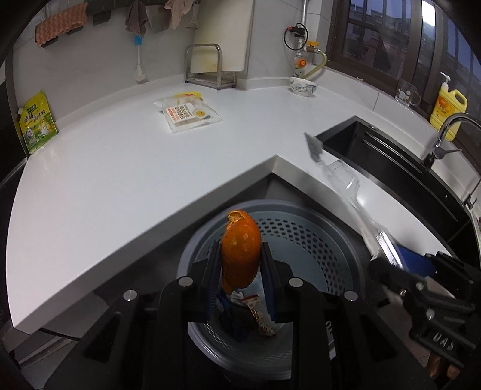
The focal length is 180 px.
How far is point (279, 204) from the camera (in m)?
0.293
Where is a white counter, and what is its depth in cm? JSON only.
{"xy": [120, 167], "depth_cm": 23.1}
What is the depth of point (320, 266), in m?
0.315
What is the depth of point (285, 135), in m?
0.329
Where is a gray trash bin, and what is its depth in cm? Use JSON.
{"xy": [330, 240], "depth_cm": 27.9}
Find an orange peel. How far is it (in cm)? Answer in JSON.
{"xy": [240, 254], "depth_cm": 11.3}
